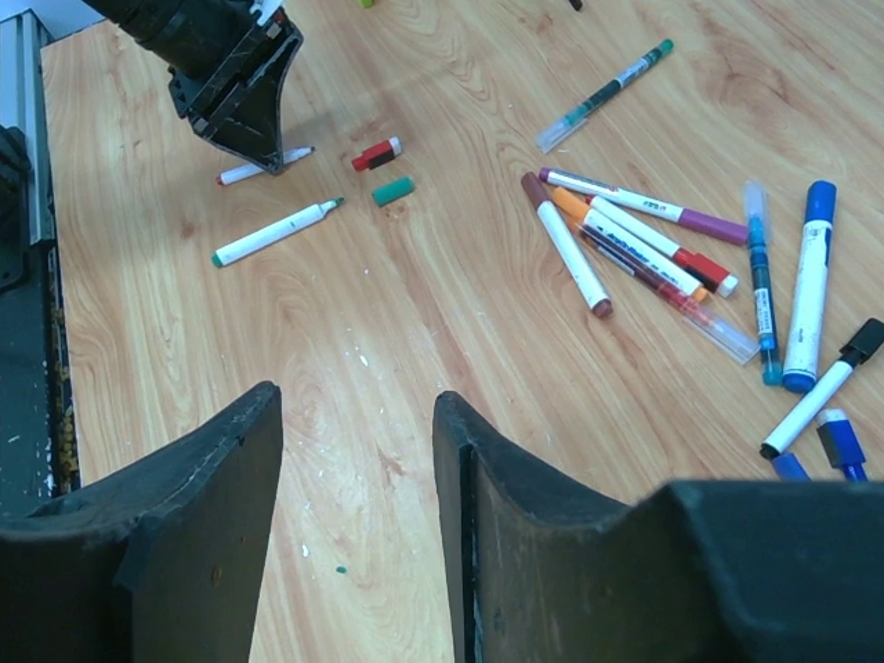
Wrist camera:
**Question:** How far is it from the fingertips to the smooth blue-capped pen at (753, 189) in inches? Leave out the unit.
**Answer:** 14.6

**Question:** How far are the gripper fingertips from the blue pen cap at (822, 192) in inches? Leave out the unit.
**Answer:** 14.8

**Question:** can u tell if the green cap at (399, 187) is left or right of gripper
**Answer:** right

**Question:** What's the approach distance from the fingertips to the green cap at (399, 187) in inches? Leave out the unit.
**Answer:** 11.4

